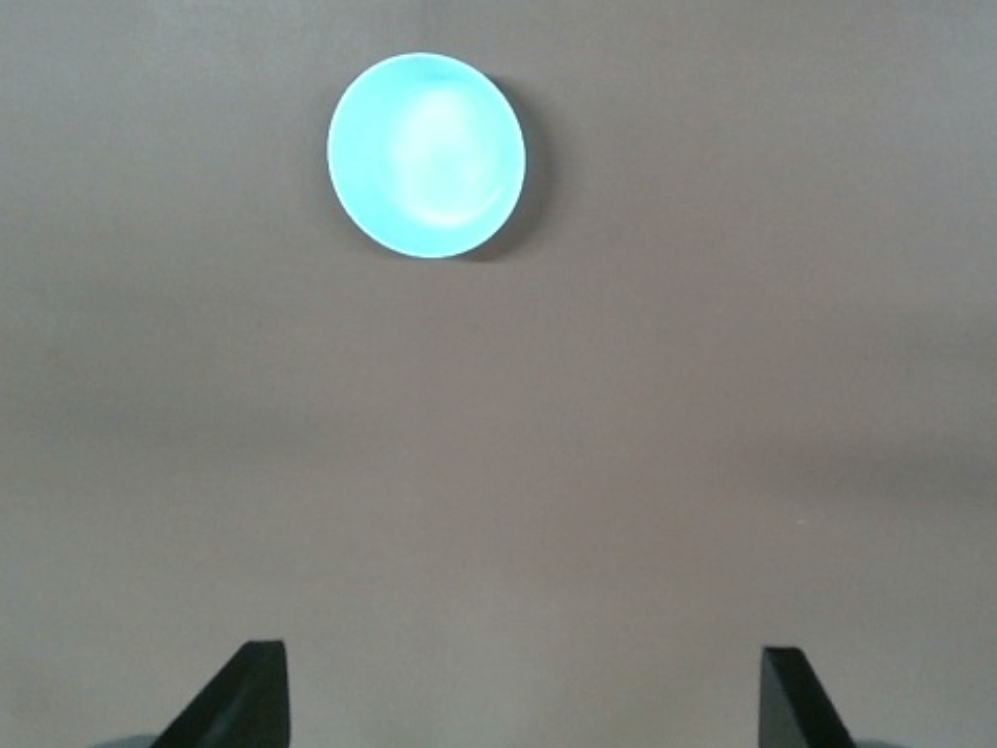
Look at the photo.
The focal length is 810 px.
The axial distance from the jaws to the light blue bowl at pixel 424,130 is 0.379m.
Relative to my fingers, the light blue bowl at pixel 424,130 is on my left.
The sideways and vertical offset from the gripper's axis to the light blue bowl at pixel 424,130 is 0.089m to the left and 0.171m up.
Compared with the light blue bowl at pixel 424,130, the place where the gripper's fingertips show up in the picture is lower.
